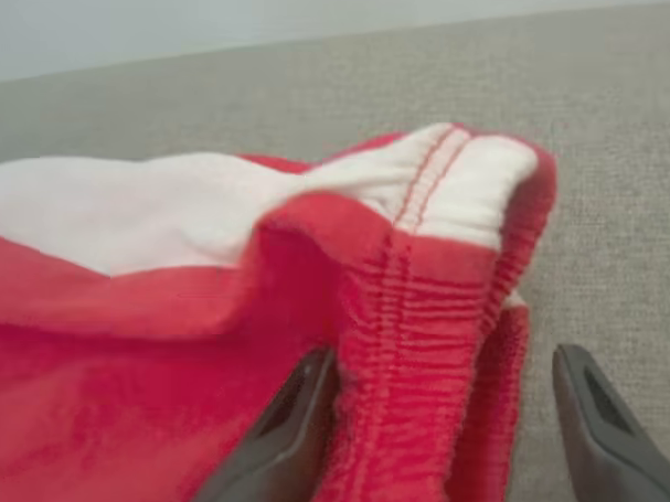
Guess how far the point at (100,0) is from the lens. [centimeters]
60.6 centimeters

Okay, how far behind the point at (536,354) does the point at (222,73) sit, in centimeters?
21.0 centimeters

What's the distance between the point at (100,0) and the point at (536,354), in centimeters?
60.4 centimeters

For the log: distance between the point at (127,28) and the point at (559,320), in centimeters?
58.9 centimeters

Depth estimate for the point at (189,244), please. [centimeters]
14.1 centimeters

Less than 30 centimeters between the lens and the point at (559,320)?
Yes

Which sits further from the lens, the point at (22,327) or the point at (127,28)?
The point at (127,28)

